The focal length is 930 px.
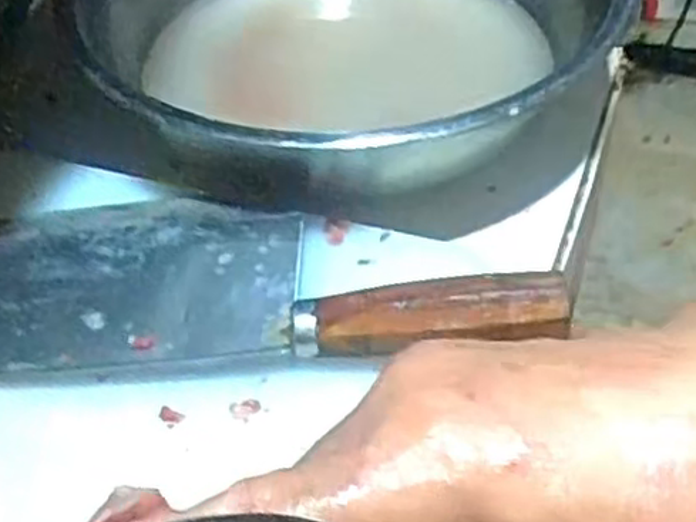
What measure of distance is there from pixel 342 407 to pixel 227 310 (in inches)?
2.49

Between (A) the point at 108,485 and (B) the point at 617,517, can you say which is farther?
(A) the point at 108,485

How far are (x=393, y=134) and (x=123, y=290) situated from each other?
0.429ft

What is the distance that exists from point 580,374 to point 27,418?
0.753 feet

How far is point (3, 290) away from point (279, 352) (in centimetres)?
13.0

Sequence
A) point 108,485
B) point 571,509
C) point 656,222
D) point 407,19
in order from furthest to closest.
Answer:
point 656,222, point 407,19, point 108,485, point 571,509

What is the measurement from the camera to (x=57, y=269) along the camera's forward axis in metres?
0.40

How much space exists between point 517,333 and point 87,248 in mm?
192

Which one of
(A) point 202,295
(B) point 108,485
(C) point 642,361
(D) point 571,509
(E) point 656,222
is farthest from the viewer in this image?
(E) point 656,222

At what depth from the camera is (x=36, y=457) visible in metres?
0.35

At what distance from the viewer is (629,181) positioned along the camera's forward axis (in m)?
1.55

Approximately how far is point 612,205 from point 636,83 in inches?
11.45

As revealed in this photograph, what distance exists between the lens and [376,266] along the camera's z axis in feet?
1.32

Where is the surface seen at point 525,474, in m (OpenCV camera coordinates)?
(0.037, 0.044, 0.192)

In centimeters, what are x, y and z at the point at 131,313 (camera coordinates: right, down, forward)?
(-8.9, 2.2, 37.7)

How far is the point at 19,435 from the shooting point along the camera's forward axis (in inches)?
13.87

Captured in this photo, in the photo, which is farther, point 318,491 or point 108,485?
point 108,485

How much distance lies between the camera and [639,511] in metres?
0.19

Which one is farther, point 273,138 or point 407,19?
point 407,19

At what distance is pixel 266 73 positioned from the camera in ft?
2.28

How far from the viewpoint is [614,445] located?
19.6 cm

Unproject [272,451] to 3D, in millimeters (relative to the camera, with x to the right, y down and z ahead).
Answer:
(-29, 72, 350)

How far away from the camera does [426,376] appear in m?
0.21
